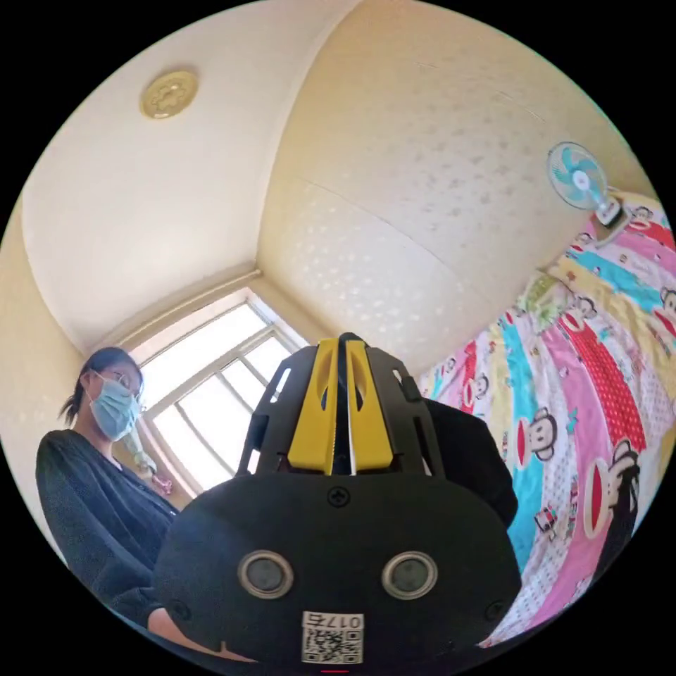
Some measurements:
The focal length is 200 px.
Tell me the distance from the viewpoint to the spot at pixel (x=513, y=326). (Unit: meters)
About 0.886 meters from the camera.
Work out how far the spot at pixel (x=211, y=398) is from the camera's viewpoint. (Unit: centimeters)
166.9 centimeters or so.
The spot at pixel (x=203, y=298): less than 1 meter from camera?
No.
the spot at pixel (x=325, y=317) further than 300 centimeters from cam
No.
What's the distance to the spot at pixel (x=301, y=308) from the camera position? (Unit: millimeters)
Estimated at 2423 millimeters.
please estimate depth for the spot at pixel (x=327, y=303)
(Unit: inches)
Depth: 83.6 inches.
